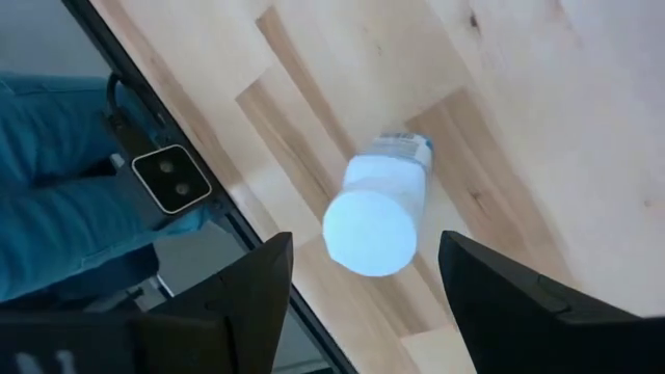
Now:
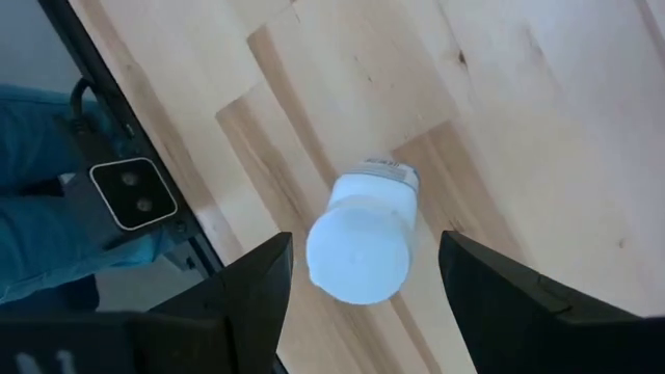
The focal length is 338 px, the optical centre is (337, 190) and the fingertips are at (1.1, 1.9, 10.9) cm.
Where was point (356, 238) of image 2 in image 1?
[368, 219]
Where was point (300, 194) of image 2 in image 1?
[322, 170]
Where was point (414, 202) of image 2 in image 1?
[423, 179]
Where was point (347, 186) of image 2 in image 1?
[360, 168]
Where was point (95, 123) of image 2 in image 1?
[129, 114]
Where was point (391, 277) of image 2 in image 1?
[401, 252]
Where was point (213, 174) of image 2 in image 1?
[240, 154]
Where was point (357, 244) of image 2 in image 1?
[370, 224]
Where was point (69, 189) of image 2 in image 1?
[118, 171]
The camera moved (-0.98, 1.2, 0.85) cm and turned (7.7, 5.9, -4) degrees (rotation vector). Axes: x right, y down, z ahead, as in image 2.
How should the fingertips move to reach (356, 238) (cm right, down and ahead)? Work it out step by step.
In image 1: (368, 219)
Lens distortion: small
With the camera's turn undone = (368, 219) rotated by (-7.7, -5.9, 4) degrees = (330, 266)
Shift in y = 266 - 238 = 28 px
Pixels from centre = 266 - 190 = 76 px
Depth = (focal length * move down - pixels from centre * move ahead) / shift = (338 * 1.2 - 76 * 0.85) / 28 = (405.6 - 64.6) / 28 = 341 / 28 = 12.2 cm
Right of the camera = (x - centre x) * depth / focal length = (356 - 337) * 12.2 / 338 = 0.7 cm
Down from the camera = (y - centre y) * depth / focal length = (238 - 190) * 12.2 / 338 = 1.7 cm
From the fingertips = (right, down, depth) - fingertips = (0.7, 1.7, 12.2) - (1.1, 1.9, 10.9) = (-0.4, -0.2, 1.3) cm
Between the fingers? maybe
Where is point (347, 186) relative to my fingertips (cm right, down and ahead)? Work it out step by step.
In image 1: (360, 168)
Lens distortion: small
With the camera's turn undone = (360, 168) rotated by (-7.7, -5.9, 4) degrees = (325, 214)
Shift in y = 214 - 186 = 28 px
Pixels from centre = 214 - 190 = 24 px
Depth = (focal length * move down - pixels from centre * move ahead) / shift = (338 * 1.2 - 24 * 0.85) / 28 = (405.6 - 20.4) / 28 = 385.2 / 28 = 13.8 cm
Right of the camera = (x - centre x) * depth / focal length = (347 - 337) * 13.8 / 338 = 0.4 cm
Down from the camera = (y - centre y) * depth / focal length = (186 - 190) * 13.8 / 338 = -0.2 cm
From the fingertips = (right, down, depth) - fingertips = (0.4, -0.2, 13.8) - (1.1, 1.9, 10.9) = (-0.7, -2.1, 2.9) cm
Between the fingers? no
